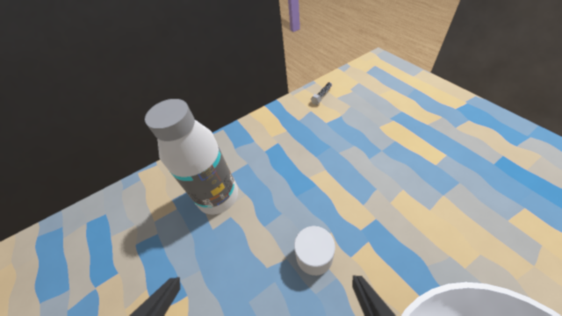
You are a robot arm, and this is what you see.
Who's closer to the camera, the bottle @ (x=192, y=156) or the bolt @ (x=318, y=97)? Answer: The bottle
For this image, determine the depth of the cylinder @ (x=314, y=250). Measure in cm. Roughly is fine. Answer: 19 cm
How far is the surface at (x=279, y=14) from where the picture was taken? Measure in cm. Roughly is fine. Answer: 61 cm
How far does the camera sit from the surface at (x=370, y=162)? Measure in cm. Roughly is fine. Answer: 27 cm
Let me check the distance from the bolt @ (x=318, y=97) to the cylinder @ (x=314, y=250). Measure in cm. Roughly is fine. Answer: 20 cm
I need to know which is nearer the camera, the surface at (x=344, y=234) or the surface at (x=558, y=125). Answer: The surface at (x=344, y=234)
